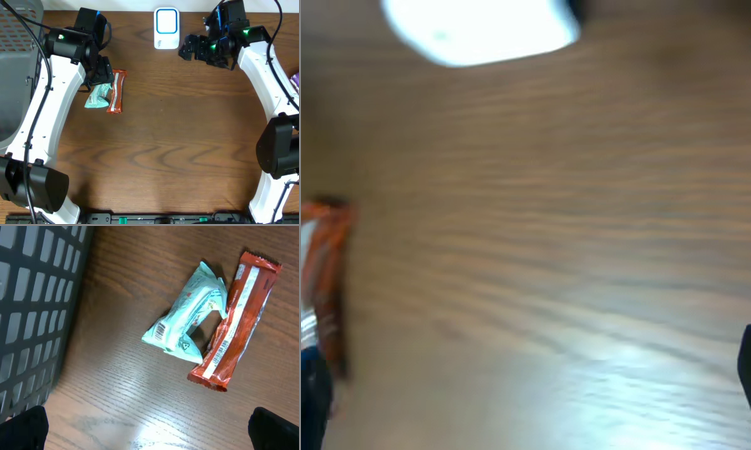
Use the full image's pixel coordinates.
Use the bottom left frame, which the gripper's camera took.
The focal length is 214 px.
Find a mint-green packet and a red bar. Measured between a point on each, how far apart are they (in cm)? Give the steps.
Mint-green packet: at (187, 317), depth ≈ 24.2 cm
Red bar: at (236, 321), depth ≈ 25.2 cm
Difference across the image ≈ 6.0 cm
Depth difference = 25.2 - 24.2 = 1.0 cm
Total distance = √(difference across the image² + depth difference²) = √(6.0² + 1.0²) = 6.1 cm
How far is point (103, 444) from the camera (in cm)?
33.7
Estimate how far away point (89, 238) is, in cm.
28.2
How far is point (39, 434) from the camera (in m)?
0.093
